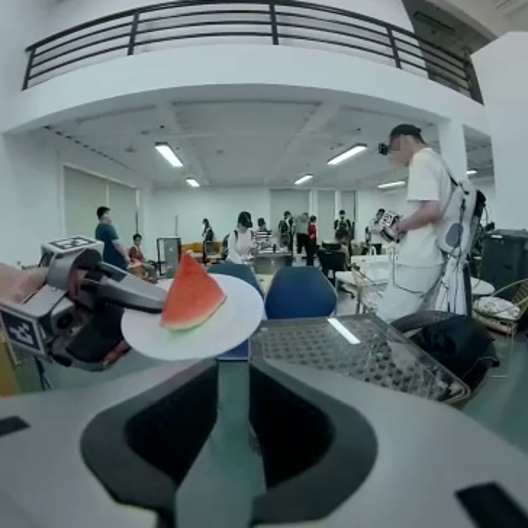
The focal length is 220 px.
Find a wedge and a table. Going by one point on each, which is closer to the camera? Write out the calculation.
Wedge: at (192, 299), depth ≈ 21.7 cm
Table: at (361, 351), depth ≈ 71.9 cm
Depths: 21.7 < 71.9
Closer to the camera: wedge
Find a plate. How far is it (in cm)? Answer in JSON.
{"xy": [232, 319], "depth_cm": 22.0}
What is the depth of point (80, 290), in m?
0.22
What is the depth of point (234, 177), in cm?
533.1
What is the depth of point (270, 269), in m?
4.76
